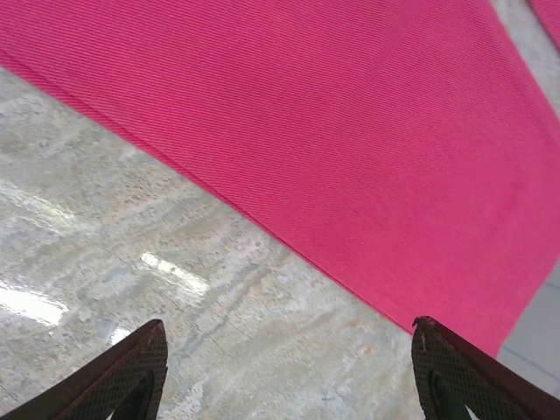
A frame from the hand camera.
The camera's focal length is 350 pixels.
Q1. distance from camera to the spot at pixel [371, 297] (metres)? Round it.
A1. 0.24 metres

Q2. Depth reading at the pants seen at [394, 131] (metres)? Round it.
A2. 0.22 metres

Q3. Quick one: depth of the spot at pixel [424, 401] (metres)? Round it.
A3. 0.09 metres

